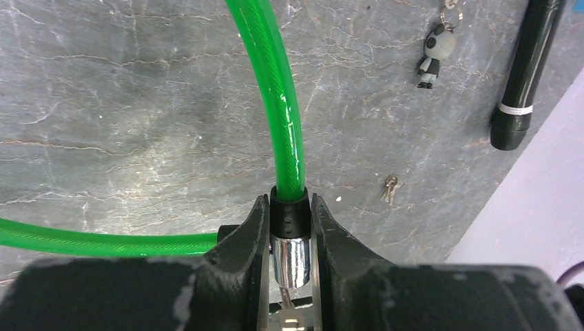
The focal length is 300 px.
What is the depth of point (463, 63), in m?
0.326
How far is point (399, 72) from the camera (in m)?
0.276
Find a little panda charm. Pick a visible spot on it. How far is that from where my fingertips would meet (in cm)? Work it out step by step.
Where the fingertips would meet: at (292, 203), depth ≈ 14.9 cm
Little panda charm: at (441, 41), depth ≈ 26.6 cm
Ahead = object depth - fingertip depth = 26.6 - 14.9 = 11.7 cm
Right of the fingertips ≈ 13.2 cm
Down from the fingertips ≈ -13.1 cm
Straight-line distance = √(ahead² + right² + down²) = √(11.7² + 13.2² + (-13.1)²) = 22.0 cm
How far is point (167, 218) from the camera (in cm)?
21.7
